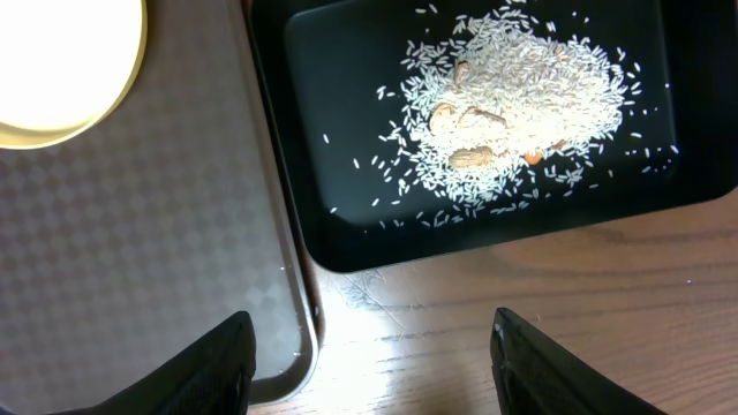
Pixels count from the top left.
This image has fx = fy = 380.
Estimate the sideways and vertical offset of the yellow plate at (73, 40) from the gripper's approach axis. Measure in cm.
You'd move 21 centimetres left and 7 centimetres up.
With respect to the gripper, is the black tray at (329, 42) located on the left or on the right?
Left, judging by the image.
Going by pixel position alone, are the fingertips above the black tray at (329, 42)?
No.
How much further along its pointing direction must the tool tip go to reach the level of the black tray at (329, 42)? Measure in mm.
208 millimetres or so.
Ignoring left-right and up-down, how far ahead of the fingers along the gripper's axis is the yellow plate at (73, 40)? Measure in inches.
Roughly 8 inches.
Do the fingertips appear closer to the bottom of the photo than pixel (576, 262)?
Yes.
